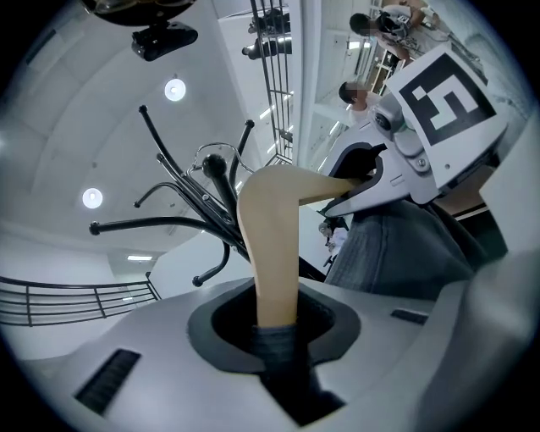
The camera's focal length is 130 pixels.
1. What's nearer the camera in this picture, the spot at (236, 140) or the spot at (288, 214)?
spot at (288, 214)
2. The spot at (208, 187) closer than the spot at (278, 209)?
no
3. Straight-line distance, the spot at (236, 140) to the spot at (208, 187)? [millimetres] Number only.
2480
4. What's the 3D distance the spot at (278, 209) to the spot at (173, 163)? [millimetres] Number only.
313
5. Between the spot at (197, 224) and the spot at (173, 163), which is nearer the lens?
spot at (197, 224)
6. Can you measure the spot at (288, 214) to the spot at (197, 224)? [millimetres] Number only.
177
